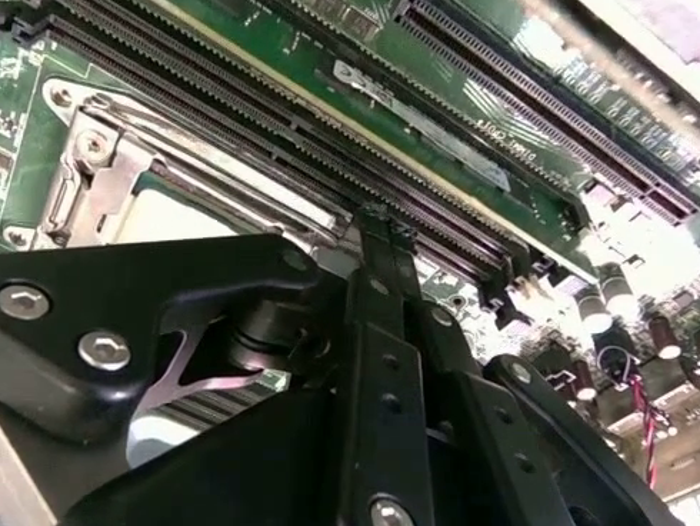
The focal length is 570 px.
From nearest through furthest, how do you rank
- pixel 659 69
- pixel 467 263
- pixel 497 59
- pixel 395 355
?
pixel 659 69 < pixel 395 355 < pixel 497 59 < pixel 467 263

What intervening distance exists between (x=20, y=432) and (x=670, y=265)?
165mm

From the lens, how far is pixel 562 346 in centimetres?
18.6

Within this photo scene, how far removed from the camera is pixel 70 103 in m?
0.143

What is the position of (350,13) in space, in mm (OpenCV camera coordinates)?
(0, -55, 127)

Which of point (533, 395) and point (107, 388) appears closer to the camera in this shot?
point (107, 388)

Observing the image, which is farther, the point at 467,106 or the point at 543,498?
the point at 467,106

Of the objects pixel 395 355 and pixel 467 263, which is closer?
pixel 395 355

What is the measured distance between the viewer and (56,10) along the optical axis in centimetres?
12.6

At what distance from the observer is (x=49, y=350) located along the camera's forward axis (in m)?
0.067

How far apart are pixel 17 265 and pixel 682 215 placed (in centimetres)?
14.4

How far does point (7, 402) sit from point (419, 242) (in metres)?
0.115

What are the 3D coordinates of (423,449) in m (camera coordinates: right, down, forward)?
(0.010, 0.025, 0.076)

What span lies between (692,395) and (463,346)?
0.103 meters

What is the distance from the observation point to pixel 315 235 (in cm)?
16.2

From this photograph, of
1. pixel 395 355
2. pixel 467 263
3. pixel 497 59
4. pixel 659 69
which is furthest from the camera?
pixel 467 263

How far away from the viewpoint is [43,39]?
135 mm

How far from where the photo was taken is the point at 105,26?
0.130 m

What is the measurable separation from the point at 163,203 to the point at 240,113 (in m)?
0.033

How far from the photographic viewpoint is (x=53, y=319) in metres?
0.071

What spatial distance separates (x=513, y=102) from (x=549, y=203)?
2.9 centimetres

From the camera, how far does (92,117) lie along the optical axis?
14.1 centimetres

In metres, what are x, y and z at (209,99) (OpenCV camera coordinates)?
(-0.035, -0.040, 0.140)
